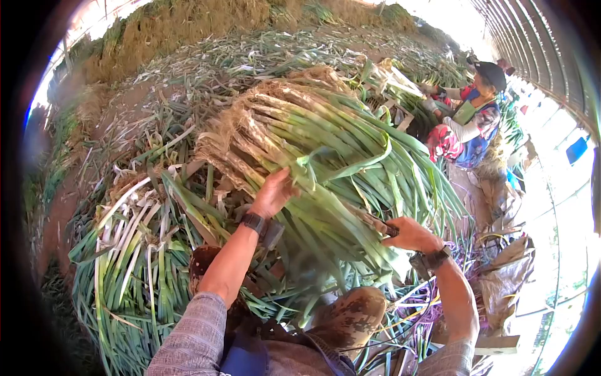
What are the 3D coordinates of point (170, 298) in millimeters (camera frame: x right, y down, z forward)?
(-616, 460, 551)

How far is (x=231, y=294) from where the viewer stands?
322 mm

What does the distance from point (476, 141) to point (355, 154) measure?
945 mm

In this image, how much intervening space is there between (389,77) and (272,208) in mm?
1068

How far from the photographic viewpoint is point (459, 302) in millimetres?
256

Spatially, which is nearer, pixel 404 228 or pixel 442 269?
pixel 442 269

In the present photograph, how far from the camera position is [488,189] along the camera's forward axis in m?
1.432

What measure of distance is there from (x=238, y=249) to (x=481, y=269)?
1.580 m

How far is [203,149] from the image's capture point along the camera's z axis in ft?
2.147

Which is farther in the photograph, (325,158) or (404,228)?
(325,158)

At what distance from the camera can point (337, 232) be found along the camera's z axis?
1.735 feet

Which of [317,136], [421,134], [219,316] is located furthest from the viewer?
[421,134]

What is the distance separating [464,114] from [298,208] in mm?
1130

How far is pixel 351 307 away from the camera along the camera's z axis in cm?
38.0

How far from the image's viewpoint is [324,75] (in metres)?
0.873

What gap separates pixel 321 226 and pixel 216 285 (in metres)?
0.318

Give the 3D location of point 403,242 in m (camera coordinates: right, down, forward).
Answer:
(0.193, 0.111, 0.376)

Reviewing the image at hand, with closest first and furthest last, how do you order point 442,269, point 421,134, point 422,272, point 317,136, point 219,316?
point 219,316 → point 442,269 → point 422,272 → point 317,136 → point 421,134

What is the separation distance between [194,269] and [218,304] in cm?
16.4

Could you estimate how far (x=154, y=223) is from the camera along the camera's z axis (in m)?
0.630

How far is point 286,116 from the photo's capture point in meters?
0.671

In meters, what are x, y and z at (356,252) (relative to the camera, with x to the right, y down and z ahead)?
(0.120, 0.175, 0.520)

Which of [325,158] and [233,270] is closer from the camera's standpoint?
[233,270]
